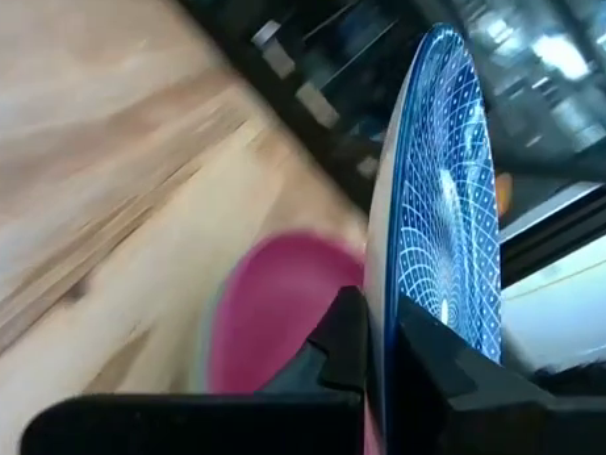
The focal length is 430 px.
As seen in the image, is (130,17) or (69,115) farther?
(130,17)

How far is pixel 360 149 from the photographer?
17.67 inches

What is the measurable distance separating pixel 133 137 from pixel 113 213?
6.2cm

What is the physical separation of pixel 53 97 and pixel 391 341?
0.21 meters

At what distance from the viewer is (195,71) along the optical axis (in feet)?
1.15

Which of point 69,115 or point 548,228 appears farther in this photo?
point 548,228

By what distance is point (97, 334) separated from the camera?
0.517 ft

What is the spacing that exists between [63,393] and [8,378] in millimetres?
17

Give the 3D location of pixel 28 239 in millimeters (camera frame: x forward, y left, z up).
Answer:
(157, 100, -5)

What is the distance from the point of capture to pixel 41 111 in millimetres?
198

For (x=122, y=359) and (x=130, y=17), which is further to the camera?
(x=130, y=17)

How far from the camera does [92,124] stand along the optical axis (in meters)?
0.22

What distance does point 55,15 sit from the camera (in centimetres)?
24.7

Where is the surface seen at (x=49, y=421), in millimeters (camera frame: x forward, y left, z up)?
(36, 21, -16)

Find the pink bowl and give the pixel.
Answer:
(278, 307)

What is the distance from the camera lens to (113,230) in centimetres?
19.0

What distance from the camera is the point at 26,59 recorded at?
0.21m

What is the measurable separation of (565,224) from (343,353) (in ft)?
1.43
